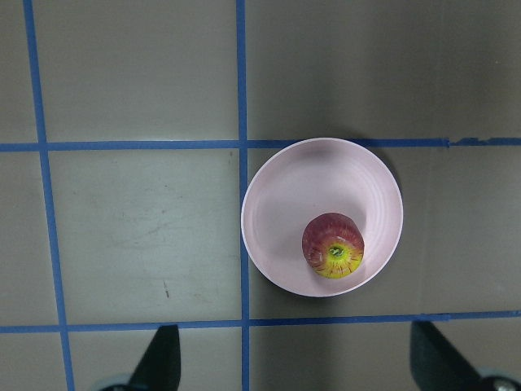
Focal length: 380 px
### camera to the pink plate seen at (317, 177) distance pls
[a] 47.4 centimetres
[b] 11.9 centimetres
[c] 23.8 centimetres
a

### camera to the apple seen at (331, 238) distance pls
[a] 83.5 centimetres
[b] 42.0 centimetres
b

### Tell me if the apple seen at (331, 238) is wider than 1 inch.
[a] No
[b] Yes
b

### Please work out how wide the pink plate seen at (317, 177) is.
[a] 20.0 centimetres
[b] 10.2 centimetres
a

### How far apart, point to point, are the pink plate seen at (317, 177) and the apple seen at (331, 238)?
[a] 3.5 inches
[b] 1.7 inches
a

